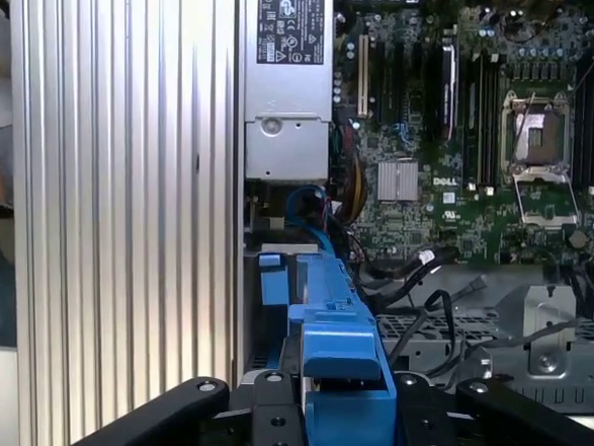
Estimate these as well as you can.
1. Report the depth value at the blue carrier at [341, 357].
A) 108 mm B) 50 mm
A
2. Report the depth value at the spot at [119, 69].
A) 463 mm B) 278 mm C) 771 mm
A
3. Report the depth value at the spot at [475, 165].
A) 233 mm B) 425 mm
B
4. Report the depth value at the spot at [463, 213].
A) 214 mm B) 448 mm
B
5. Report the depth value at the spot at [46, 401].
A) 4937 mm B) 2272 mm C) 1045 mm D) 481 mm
D
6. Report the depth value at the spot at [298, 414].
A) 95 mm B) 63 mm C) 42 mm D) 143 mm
A
